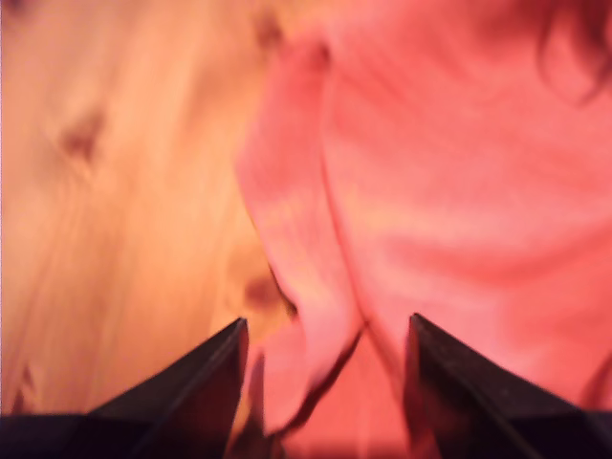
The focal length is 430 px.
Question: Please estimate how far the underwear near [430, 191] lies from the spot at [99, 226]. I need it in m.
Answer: approx. 0.17 m

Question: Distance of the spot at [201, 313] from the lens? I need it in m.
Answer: approx. 0.21 m

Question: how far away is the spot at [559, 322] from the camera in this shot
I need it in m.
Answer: approx. 0.18 m

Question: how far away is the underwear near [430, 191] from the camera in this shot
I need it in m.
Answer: approx. 0.21 m

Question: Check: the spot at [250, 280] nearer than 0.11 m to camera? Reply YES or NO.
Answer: NO

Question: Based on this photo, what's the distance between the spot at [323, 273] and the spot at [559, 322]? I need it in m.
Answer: approx. 0.10 m

